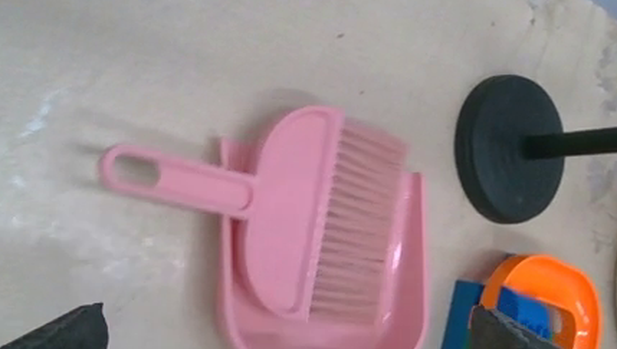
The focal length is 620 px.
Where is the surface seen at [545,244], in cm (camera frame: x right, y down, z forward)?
(19.0, 5.7, 48.7)

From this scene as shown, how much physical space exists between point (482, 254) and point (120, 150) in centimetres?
27.1

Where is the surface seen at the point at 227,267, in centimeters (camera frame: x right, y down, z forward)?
(-4.1, 4.8, 31.5)

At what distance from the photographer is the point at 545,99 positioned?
0.465 meters

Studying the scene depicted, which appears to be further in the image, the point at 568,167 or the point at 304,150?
the point at 568,167

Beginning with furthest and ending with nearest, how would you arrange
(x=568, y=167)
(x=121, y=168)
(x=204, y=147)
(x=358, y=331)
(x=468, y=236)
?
(x=568, y=167) → (x=468, y=236) → (x=358, y=331) → (x=204, y=147) → (x=121, y=168)

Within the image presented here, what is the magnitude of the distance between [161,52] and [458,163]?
218 mm

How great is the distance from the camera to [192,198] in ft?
1.023

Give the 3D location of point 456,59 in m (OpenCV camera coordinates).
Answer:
(0.104, -0.080, 0.439)

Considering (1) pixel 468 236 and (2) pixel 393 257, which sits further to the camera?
(1) pixel 468 236

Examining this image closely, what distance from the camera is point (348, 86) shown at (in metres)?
0.385

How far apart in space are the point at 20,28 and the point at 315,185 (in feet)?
0.565

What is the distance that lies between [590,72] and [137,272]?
1.368 ft

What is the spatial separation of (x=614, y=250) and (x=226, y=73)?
396 millimetres

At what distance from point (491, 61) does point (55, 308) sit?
0.339 meters

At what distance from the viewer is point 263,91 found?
352 mm

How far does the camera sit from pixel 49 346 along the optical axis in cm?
11.4

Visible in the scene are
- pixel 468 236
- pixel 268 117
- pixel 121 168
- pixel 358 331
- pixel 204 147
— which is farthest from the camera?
pixel 468 236

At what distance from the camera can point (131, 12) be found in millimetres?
313

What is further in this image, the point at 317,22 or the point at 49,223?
the point at 317,22

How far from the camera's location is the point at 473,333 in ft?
0.471

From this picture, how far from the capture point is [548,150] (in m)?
0.427

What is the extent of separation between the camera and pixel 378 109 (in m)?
0.398
